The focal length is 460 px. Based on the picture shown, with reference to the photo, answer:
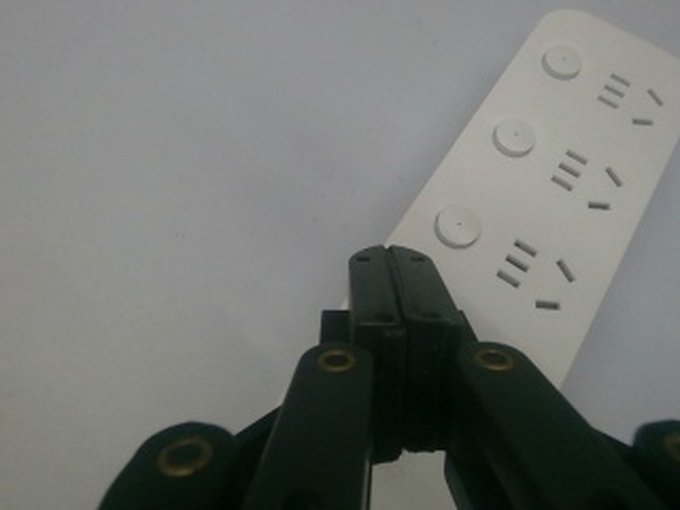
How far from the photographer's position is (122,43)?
0.681 ft

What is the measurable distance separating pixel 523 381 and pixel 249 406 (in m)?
0.112

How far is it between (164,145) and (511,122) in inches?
5.35

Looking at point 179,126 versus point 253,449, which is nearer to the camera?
point 253,449

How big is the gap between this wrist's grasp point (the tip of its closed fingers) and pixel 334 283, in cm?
6.3

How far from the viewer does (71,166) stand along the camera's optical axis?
0.603ft

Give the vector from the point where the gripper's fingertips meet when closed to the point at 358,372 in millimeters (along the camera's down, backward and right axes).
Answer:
(11, 44, -5)

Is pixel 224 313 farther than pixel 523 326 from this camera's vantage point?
Yes

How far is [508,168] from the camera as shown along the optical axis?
0.159 metres

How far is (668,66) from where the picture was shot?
0.179 m

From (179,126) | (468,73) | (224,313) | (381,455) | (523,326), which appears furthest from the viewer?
(468,73)

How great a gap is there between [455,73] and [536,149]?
0.071 metres

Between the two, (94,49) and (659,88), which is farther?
(94,49)

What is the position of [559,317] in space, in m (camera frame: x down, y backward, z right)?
(0.019, -0.141, 0.067)

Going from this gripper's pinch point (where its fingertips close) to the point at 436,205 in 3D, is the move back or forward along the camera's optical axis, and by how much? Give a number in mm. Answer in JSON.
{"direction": "forward", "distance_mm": 40}

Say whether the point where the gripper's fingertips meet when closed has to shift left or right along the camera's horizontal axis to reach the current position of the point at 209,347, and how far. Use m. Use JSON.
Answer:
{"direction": "left", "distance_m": 0.054}

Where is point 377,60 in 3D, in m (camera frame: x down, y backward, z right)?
(-0.090, -0.214, 0.017)

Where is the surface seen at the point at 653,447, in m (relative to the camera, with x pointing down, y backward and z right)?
(0.023, -0.056, 0.038)

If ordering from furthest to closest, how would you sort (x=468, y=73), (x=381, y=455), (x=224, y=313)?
(x=468, y=73) → (x=224, y=313) → (x=381, y=455)

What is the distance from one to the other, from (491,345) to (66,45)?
22.5cm

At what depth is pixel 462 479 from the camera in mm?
71

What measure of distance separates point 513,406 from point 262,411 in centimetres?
11.2

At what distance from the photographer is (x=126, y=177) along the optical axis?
0.603ft

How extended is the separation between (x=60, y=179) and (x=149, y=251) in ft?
0.162

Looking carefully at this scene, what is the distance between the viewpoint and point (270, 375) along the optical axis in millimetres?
161

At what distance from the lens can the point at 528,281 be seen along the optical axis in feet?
0.474

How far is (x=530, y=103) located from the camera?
170 mm
